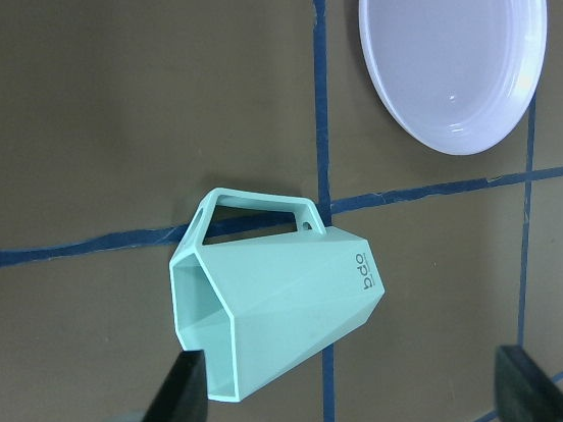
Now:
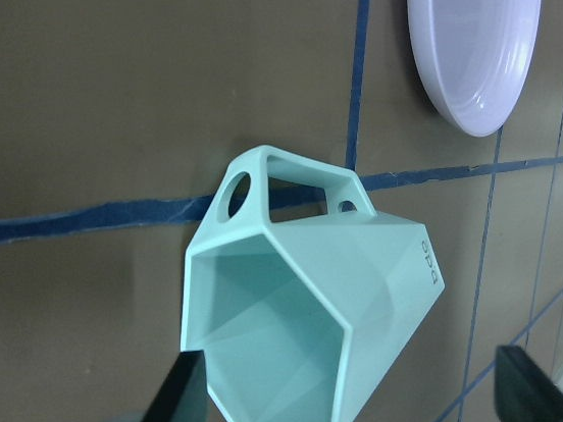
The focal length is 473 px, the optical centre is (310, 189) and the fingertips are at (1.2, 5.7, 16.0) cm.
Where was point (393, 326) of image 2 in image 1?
[296, 319]
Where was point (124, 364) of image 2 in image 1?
[132, 337]
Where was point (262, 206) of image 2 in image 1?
[199, 233]
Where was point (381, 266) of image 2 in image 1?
[294, 275]
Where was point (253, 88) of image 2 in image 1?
[216, 145]
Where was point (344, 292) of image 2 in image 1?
[241, 293]
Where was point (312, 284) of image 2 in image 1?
[216, 288]
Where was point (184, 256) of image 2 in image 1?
[169, 266]
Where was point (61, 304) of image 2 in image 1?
[85, 297]
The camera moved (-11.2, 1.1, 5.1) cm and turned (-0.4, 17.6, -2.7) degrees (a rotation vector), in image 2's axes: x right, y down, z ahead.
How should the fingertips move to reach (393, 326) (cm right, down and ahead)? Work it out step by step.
Same point in image 1: (296, 319)
Lens distortion: small
Without the rotation = (296, 319) rotated by (0.4, -17.6, 2.7) degrees = (138, 319)
Shift in x = 138 − 393 = -255 px
Pixels from centre = 138 − 310 = -172 px
Depth = (focal length × move right − pixels from centre × move ahead) / shift = (473 × (-11.2) − (-172) × 5.1) / (-255) = (-5297.6 − (-877.2)) / (-255) = -4420.4 / (-255) = 17.3 cm
Right of the camera = (x − centre x) × depth / focal length = (393 − 310) × 17.3 / 473 = 3.0 cm
Down from the camera = (y − centre y) × depth / focal length = (326 − 189) × 17.3 / 473 = 5.0 cm
Offset = (right, down, depth) − fingertips = (3.0, 5.0, 17.3) − (1.2, 5.7, 16.0) = (1.8, -0.7, 1.3) cm
Would closing now pinch that exact spot? maybe
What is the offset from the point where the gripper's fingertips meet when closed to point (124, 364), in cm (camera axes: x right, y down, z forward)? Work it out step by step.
Same point in image 1: (132, 337)
Lens distortion: small
Without the rotation = (132, 337) rotated by (0.4, -17.6, 2.7) degrees = (-71, 348)
Shift in x = -71 − 124 = -195 px
Pixels from centre = -71 − 310 = -381 px
Depth = (focal length × move right − pixels from centre × move ahead) / shift = (473 × (-11.2) − (-381) × 5.1) / (-195) = (-5297.6 − (-1943.1)) / (-195) = -3354.5 / (-195) = 17.2 cm
Right of the camera = (x − centre x) × depth / focal length = (124 − 310) × 17.2 / 473 = -6.8 cm
Down from the camera = (y − centre y) × depth / focal length = (364 − 189) × 17.2 / 473 = 6.4 cm
Offset = (right, down, depth) − fingertips = (-6.8, 6.4, 17.2) − (1.2, 5.7, 16.0) = (-8.0, 0.7, 1.2) cm
Would closing now pinch that exact spot? no
